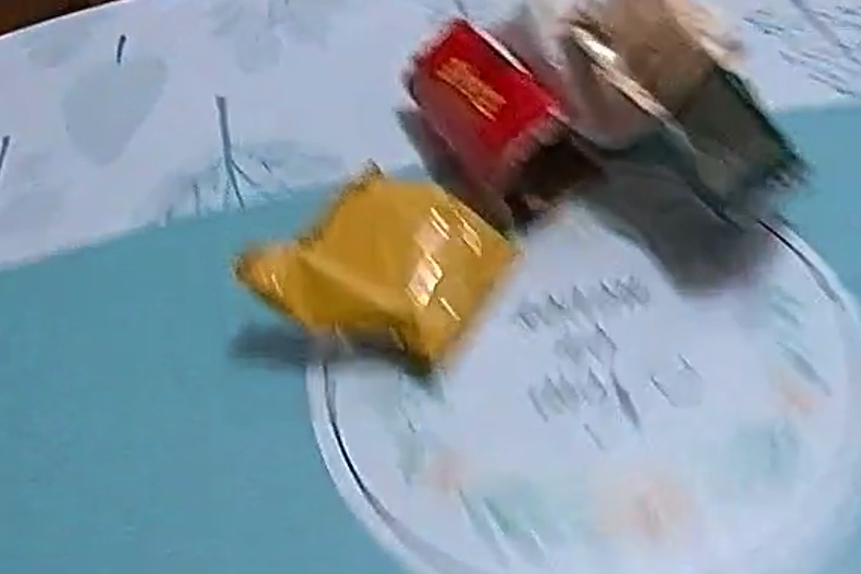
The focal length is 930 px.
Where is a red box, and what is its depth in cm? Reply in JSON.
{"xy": [485, 103], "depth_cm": 37.0}
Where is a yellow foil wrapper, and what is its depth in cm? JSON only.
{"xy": [401, 265], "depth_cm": 34.5}
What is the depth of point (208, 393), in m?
0.340
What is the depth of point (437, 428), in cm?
33.3
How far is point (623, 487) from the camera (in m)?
0.319
